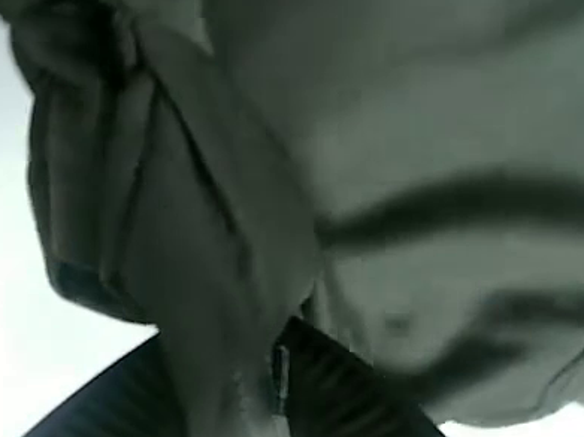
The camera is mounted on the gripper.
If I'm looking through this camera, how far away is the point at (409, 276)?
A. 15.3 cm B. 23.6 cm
A
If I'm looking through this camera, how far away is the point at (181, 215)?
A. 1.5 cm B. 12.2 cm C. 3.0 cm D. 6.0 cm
B
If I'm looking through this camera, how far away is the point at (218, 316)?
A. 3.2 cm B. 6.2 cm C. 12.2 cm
C
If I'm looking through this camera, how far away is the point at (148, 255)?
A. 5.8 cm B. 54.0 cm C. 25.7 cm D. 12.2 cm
D
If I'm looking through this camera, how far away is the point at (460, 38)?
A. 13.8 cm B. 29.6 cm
A
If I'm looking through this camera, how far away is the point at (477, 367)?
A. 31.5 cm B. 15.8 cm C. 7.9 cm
B
